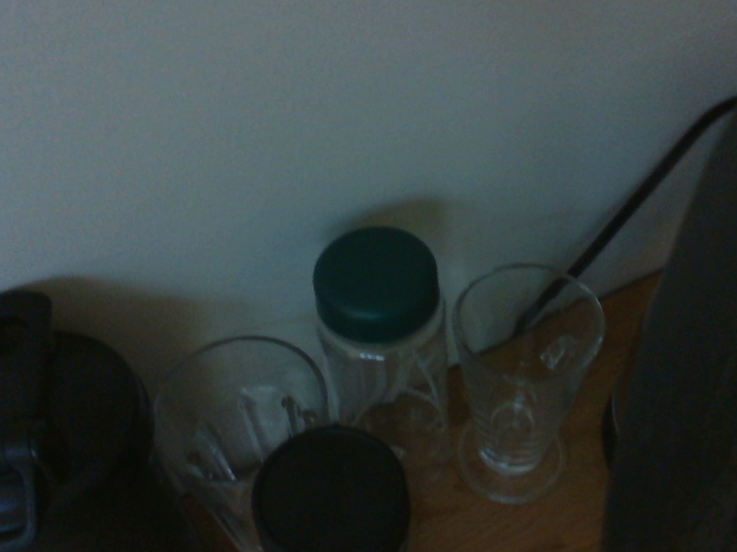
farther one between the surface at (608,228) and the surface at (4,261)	The surface at (608,228)
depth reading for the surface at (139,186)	36.9 cm
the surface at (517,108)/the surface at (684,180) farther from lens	The surface at (684,180)
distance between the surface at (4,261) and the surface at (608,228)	36.3 cm
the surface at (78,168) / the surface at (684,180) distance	39.2 cm
